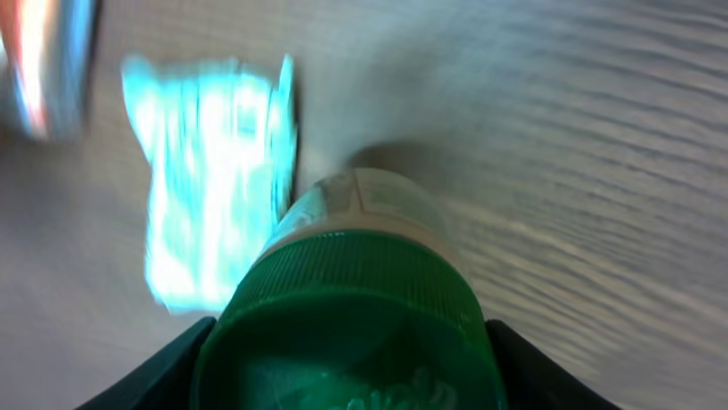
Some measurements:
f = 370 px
Q1. Range to point (418, 84)? Answer in meters. Tell me briefly.
A1. Estimated at 0.178 metres.

Q2. Tell me if point (499, 380) is farther away than point (400, 145). Yes or no?
A2. No

Q3. How far off is point (588, 359) from whoever took this picture? Answer in meters. Tell me briefly.
A3. Looks like 0.211 metres.

Q4. the depth at point (509, 79)? Answer in meters. Answer in a sentence.
A4. Its depth is about 0.172 metres.

Q5. How far does point (463, 384) lie from the point of view of this shot? Answer in meters. Tell me briefly.
A5. Roughly 0.067 metres from the viewpoint.

